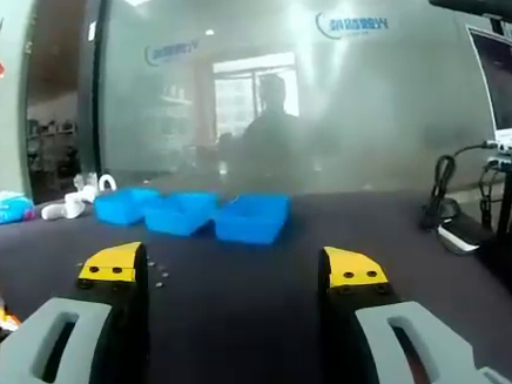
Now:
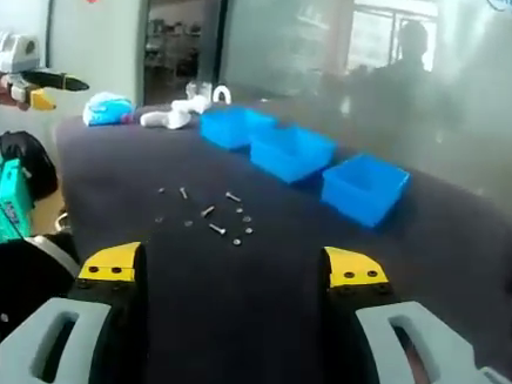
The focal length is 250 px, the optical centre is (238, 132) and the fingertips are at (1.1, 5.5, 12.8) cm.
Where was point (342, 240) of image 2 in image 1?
[247, 259]
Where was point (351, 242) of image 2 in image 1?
[256, 259]
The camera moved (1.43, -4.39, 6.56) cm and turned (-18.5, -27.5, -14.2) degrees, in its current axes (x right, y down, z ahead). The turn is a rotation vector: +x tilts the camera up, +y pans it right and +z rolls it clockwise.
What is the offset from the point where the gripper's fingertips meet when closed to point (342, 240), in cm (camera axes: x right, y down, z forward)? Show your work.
Match in image 1: (247, 259)
Lens distortion: large, but it has little effect on this depth
Corrected for the turn = (247, 259) rotated by (18.5, 27.5, 14.2) degrees = (347, 190)
Disparity in y = 190 − 240 = -50 px
Pixels from centre = 190 − 132 = 58 px
Depth = (focal length × move down − pixels from centre × move ahead) ÷ disparity = (250 × (-4.39) − 58 × 6.56) ÷ (-50) = (-1097.5 − 380.48) ÷ (-50) = -1477.98 ÷ (-50) = 29.6 cm
Right of the camera ≈ 14.1 cm
Down from the camera ≈ 14.6 cm
From the fingertips = (right, down, depth) − fingertips = (14.1, 14.6, 29.6) − (1.1, 5.5, 12.8) = (13.0, 9.1, 16.8) cm
Is that point where the fingertips would close? no
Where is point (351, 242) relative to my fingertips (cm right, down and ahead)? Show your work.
Match in image 1: (256, 259)
Lens distortion: too large to triangulate
Depth by eye ≈ 29.5 cm
Right of the camera ≈ 15.6 cm
Down from the camera ≈ 15.2 cm
From the fingertips = (right, down, depth) − fingertips = (15.6, 15.2, 29.5) − (1.1, 5.5, 12.8) = (14.5, 9.7, 16.7) cm
Is that point where the fingertips would close? no
